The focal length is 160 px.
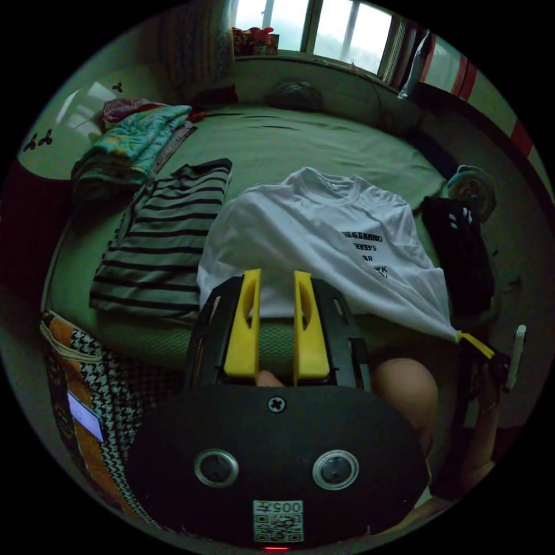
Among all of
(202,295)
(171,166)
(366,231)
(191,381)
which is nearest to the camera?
(191,381)

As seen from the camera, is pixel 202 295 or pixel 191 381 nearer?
pixel 191 381

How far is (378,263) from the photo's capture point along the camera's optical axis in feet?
0.975

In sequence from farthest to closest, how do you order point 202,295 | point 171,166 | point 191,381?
point 171,166
point 202,295
point 191,381

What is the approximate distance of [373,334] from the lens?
0.827ft

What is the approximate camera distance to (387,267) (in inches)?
11.47

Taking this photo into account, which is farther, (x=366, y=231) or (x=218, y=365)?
(x=366, y=231)

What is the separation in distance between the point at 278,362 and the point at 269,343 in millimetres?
33

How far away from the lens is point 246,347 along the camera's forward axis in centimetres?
7.1

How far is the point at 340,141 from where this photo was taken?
19.71 inches

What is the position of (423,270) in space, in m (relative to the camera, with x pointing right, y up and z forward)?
(0.343, 0.028, 0.295)

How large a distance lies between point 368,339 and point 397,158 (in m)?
0.868

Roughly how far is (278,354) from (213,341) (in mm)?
181

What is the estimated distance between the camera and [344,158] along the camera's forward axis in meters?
0.433

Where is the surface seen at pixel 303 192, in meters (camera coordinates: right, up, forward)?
(0.053, 0.198, 0.326)

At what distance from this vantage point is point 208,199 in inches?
10.65

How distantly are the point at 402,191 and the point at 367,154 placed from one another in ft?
0.779

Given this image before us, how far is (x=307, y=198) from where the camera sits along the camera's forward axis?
328 millimetres

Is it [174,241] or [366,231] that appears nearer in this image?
[174,241]

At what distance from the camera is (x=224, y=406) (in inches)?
1.75

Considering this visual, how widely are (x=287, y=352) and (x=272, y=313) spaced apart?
6.4cm

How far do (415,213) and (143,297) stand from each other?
0.706 metres

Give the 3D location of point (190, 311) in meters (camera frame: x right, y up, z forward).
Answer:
(-0.140, -0.046, 0.231)
